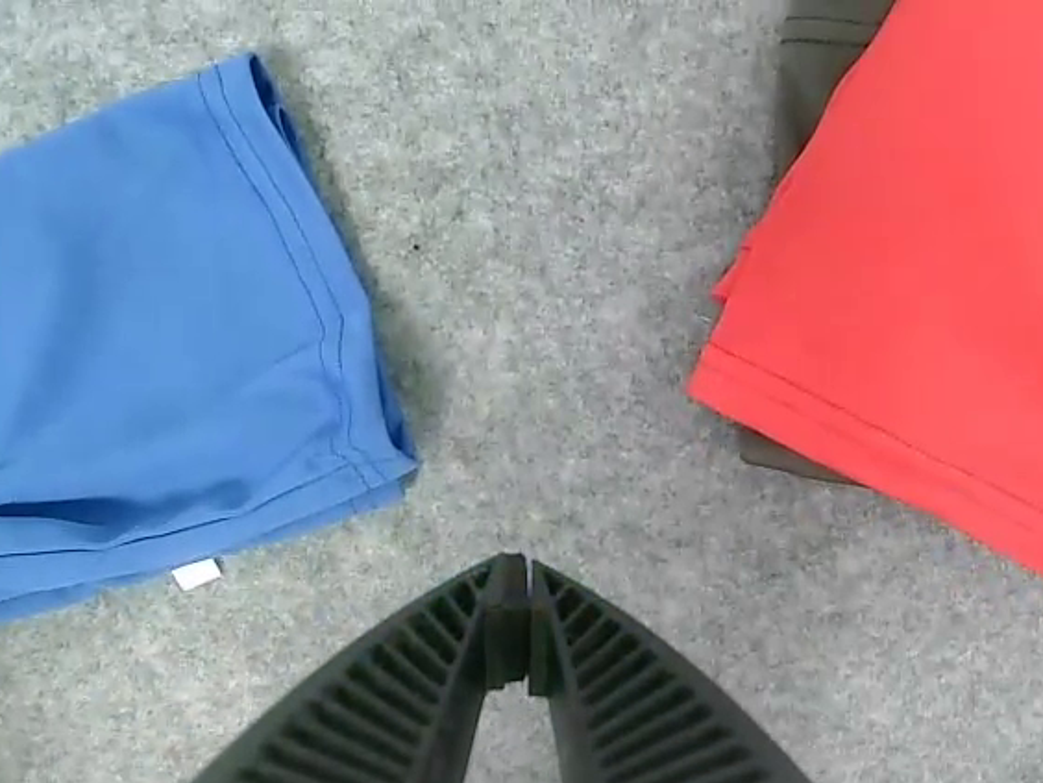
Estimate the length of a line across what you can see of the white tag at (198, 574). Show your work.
Actual span ≈ 1.6 cm
Edges: (175, 582), (221, 567)
Span in pixels = √((221 - 175)² + (582 - 567)²) = 48 px
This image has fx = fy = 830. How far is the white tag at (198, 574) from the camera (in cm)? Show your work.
Distance = focal length × actual span / span in pixels = 830 × 1.6 / 48 = 27.7 cm
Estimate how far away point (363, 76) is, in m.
0.28
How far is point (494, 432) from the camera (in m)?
0.28
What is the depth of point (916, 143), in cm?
25.1
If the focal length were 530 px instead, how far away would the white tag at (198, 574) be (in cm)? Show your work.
Distance = focal length × actual span / span in pixels = 530 × 1.6 / 48 = 17.7 cm
